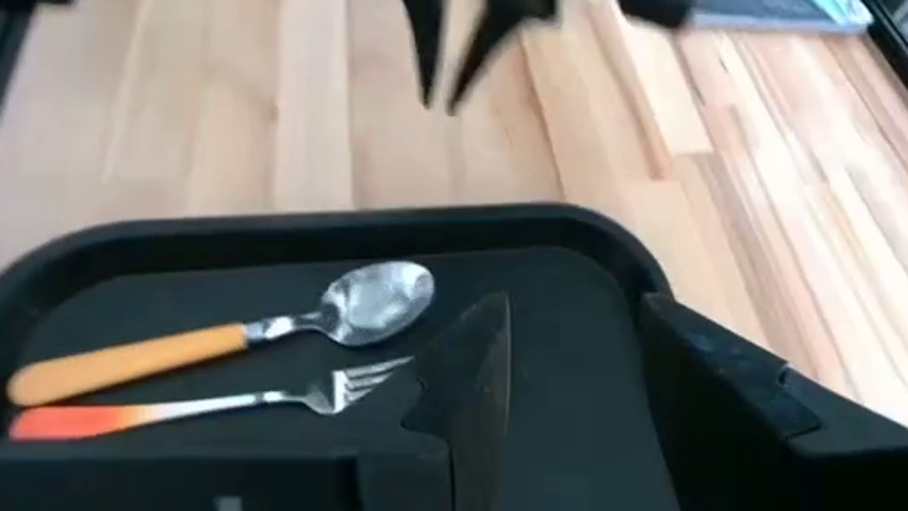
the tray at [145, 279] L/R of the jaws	Left
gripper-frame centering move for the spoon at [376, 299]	Left 9.5 cm; down 10.2 cm
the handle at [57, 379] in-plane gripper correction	Left 22.7 cm; down 10.9 cm
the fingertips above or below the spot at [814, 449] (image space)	Above
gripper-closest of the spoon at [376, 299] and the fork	The spoon
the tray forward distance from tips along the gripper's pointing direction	17.7 cm
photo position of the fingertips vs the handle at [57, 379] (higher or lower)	Higher
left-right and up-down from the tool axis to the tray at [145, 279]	Left 21.2 cm; down 8.4 cm
